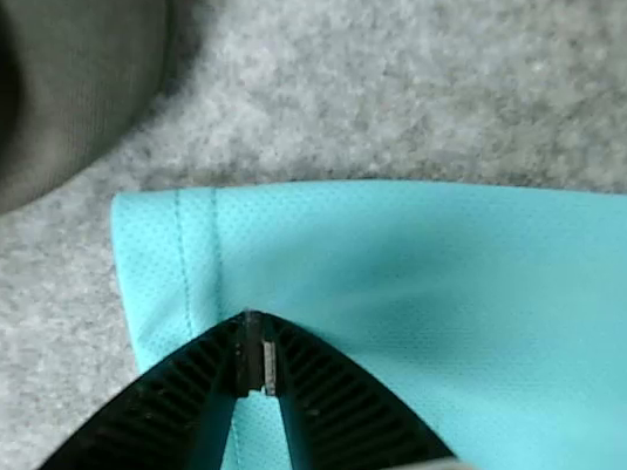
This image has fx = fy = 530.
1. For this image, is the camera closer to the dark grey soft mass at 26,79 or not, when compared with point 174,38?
yes
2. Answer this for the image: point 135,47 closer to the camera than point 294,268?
yes
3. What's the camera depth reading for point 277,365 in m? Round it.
approx. 0.11m
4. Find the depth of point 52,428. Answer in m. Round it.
approx. 0.13m
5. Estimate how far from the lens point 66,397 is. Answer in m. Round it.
approx. 0.12m
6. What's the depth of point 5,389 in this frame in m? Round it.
approx. 0.12m
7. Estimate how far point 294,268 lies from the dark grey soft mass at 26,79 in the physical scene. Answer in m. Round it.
approx. 0.06m
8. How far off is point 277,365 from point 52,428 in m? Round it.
approx. 0.06m
